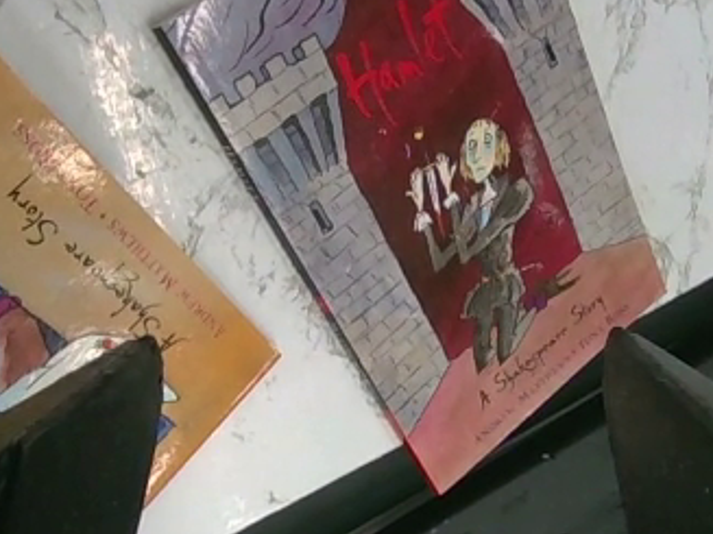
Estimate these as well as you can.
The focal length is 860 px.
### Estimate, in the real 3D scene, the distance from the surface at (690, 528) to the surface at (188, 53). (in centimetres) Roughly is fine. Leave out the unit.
18

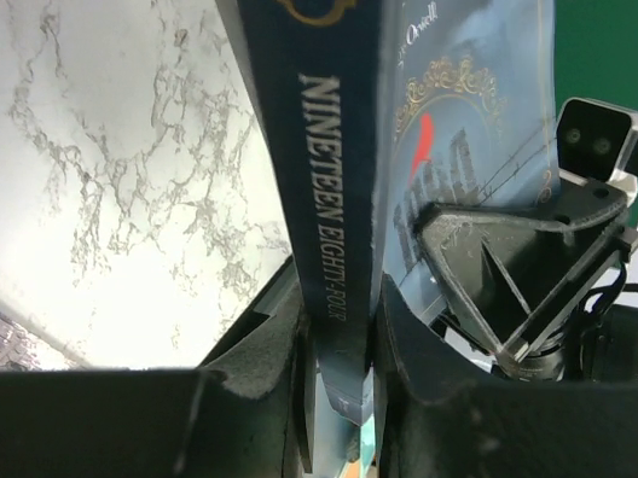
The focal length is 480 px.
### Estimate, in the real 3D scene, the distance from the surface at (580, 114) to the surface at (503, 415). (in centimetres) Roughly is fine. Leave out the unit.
27

